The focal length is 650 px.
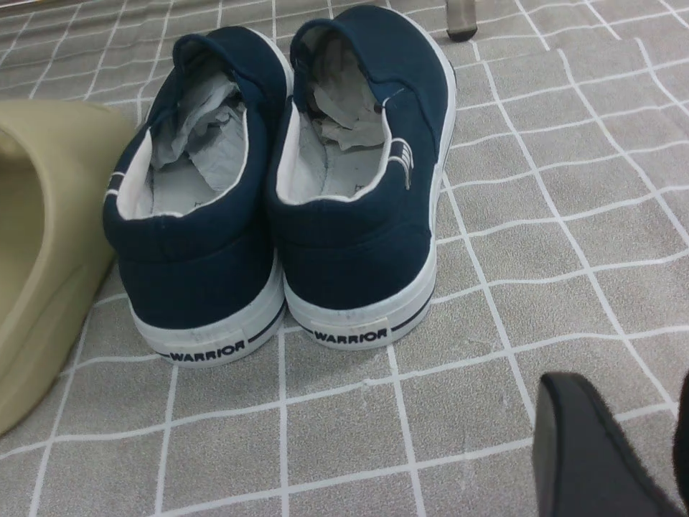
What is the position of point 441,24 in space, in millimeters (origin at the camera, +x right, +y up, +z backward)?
(76, 183, -512)

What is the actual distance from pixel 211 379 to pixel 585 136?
0.247m

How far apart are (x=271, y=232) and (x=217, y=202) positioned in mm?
28

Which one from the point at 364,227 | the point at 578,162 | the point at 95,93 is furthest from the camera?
the point at 95,93

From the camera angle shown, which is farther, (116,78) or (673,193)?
(116,78)

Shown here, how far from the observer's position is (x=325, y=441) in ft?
0.327

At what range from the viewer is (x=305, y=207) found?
250 millimetres

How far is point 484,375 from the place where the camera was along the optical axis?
27.2 centimetres

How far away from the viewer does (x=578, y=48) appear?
442 millimetres

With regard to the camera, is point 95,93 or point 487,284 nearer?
point 487,284

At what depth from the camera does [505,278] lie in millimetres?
308

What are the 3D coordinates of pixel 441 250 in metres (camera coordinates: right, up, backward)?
(0.049, 0.004, -0.331)

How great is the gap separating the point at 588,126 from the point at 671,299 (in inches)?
5.47

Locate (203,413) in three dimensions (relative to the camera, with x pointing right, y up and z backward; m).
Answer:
(-0.062, -0.069, -0.290)

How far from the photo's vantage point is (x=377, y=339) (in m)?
0.291

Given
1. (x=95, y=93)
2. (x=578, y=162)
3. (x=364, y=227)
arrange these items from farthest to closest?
(x=95, y=93) > (x=578, y=162) > (x=364, y=227)

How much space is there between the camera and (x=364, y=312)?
0.279m

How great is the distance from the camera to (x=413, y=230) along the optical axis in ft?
0.886

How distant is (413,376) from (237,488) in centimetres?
8.5

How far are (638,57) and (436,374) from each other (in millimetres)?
273

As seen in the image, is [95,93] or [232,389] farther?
[95,93]

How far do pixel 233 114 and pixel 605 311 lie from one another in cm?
20.6

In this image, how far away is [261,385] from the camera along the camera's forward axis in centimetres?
29.4
